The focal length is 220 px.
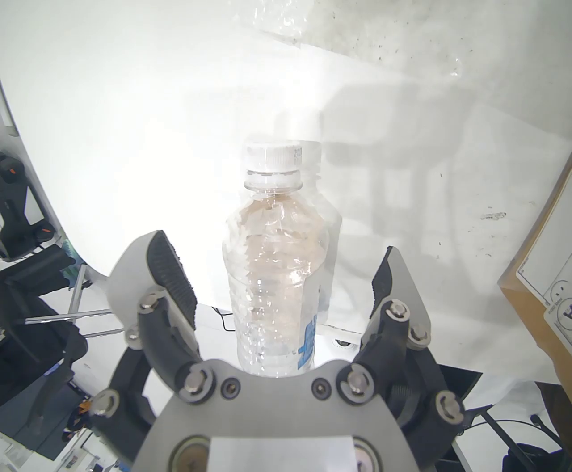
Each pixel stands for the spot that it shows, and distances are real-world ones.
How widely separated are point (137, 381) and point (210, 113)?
0.149 m

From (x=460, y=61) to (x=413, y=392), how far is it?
0.145 metres

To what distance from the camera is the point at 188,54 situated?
0.407ft

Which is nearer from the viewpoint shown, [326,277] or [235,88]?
[235,88]

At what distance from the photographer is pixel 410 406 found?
0.069 metres

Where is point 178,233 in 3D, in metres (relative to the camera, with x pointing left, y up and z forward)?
(0.098, 0.004, 0.205)

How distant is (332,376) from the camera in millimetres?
61

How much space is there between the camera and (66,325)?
113.5 cm

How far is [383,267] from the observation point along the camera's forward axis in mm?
115

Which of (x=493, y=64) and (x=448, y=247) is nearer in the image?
(x=493, y=64)

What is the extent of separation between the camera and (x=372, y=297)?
175 millimetres

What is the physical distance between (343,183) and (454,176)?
6.1cm

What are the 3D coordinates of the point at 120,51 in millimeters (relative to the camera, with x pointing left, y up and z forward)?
(108, 128, 133)

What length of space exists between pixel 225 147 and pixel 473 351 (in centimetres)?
26.2

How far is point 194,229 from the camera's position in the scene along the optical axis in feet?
0.638

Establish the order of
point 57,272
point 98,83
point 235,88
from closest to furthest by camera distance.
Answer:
1. point 235,88
2. point 98,83
3. point 57,272

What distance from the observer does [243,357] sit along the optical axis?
0.164 m

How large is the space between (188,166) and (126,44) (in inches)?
3.45

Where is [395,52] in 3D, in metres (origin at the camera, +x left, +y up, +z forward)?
(-0.057, 0.091, 0.098)

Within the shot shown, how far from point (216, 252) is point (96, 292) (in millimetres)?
2052

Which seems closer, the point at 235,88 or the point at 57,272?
the point at 235,88

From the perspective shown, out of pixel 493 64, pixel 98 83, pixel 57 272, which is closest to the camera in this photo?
pixel 493 64

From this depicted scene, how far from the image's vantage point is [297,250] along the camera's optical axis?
0.411 feet
